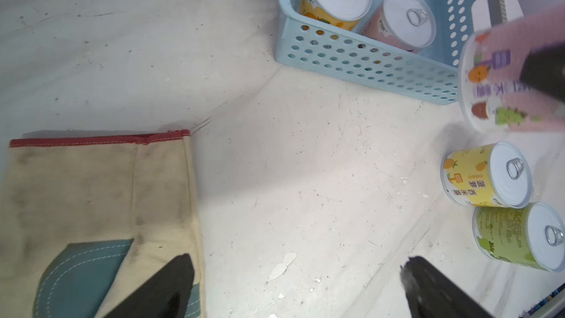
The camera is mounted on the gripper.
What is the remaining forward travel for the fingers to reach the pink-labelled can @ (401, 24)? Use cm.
22.3cm.

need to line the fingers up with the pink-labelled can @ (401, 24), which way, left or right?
I'd say right.

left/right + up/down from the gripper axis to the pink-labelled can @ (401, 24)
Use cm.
You'd move 11.6cm to the right and 8.8cm up.

